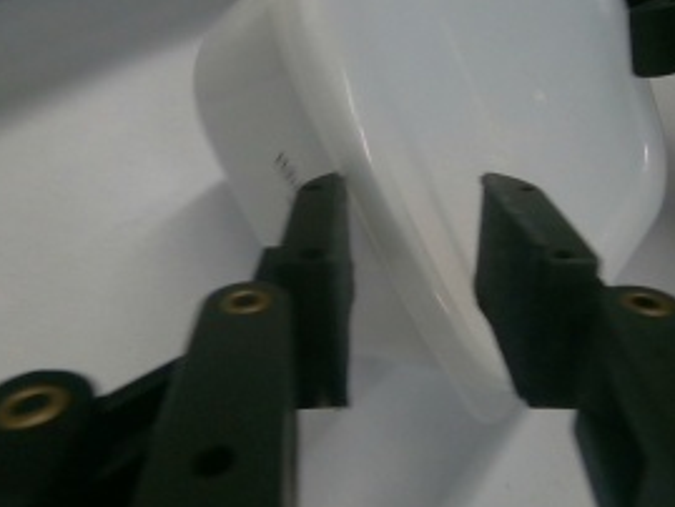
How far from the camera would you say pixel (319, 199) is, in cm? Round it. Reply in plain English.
From the viewpoint of this photo, pixel (319, 199) is 10 cm away.

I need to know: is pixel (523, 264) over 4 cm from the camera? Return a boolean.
true

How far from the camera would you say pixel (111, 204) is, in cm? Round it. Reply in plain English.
Pixel (111, 204) has a depth from the camera of 17 cm.

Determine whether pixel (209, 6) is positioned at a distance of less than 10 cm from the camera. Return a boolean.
false

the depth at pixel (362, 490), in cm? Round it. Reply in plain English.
In this image, the depth of pixel (362, 490) is roughly 15 cm.

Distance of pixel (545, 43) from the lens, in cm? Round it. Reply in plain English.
In camera coordinates, pixel (545, 43) has a depth of 16 cm.

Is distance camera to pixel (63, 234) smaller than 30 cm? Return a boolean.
true

